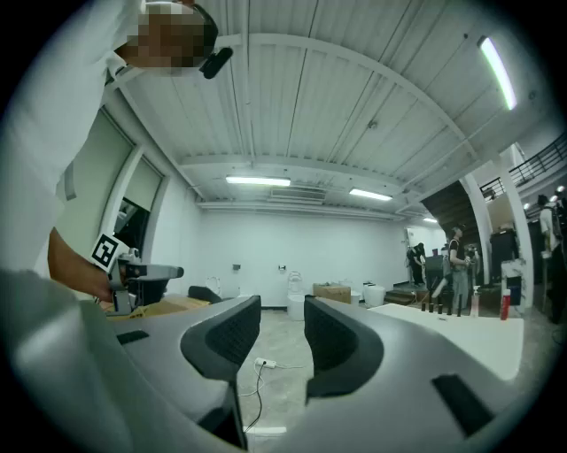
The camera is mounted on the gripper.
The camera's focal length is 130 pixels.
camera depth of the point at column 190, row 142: 1.73 m
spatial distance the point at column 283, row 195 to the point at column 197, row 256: 2.69 m
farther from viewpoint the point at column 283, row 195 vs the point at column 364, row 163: the point at column 283, row 195
